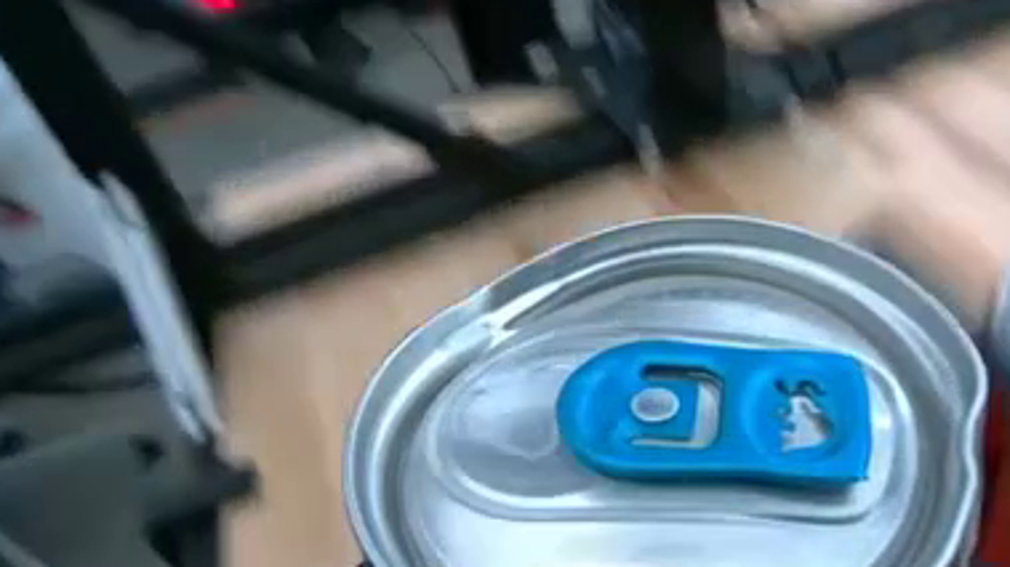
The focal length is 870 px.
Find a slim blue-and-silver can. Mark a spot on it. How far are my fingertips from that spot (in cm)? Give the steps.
Where the fingertips would meet: pixel (673, 555), depth ≈ 10.9 cm
Slim blue-and-silver can: pixel (664, 472), depth ≈ 7.2 cm
Forward = object depth - fingertip depth = 7.2 - 10.9 = -3.7 cm
Right of the fingertips ≈ -0.4 cm
Down from the fingertips ≈ -1.3 cm
Straight-line distance = √(forward² + right² + down²) = √((-3.7)² + (-0.4)² + (-1.3)²) = 3.9 cm
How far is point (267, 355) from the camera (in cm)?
53.3
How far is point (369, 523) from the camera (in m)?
0.073
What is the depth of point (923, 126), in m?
0.566
